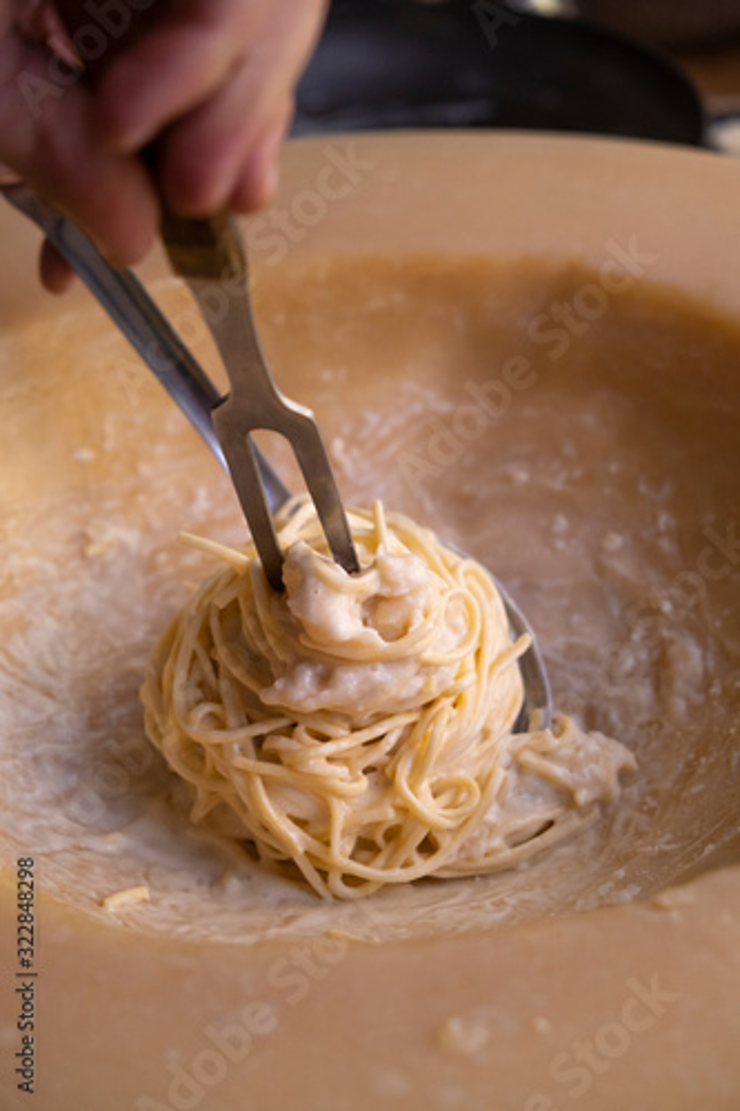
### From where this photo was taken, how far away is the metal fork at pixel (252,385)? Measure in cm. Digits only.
49

